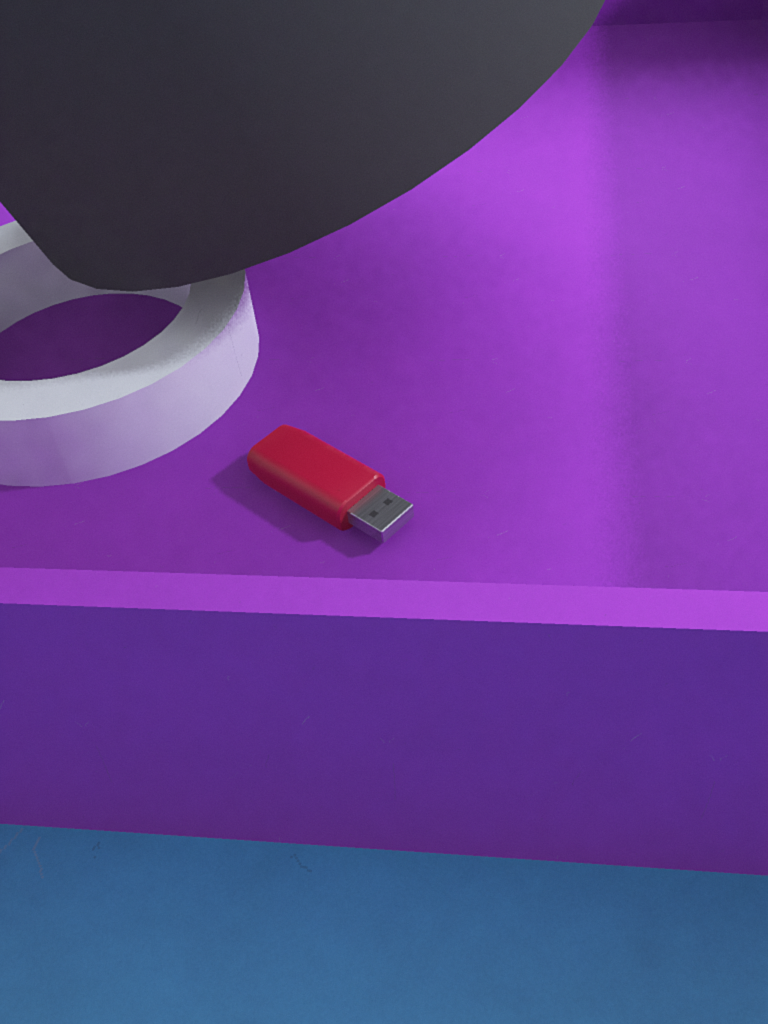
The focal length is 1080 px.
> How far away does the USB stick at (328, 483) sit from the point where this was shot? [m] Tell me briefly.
About 0.274 meters.
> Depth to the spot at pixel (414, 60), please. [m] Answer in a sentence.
The depth is 0.243 meters.
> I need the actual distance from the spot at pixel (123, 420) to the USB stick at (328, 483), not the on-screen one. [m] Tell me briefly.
About 0.060 meters.
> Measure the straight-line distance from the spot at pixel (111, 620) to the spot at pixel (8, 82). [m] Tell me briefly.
Approximately 0.139 meters.
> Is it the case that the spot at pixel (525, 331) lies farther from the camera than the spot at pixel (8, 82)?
Yes.
